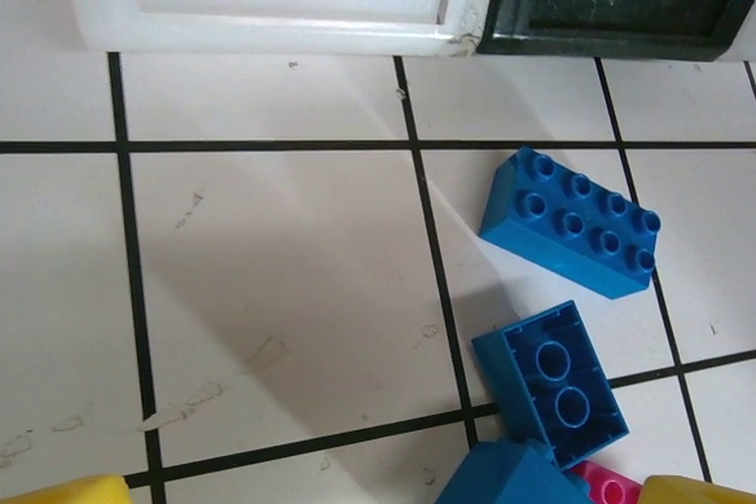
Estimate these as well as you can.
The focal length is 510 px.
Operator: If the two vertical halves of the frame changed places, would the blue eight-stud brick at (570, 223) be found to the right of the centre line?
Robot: No
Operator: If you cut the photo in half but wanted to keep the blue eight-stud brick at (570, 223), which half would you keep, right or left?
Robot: Right
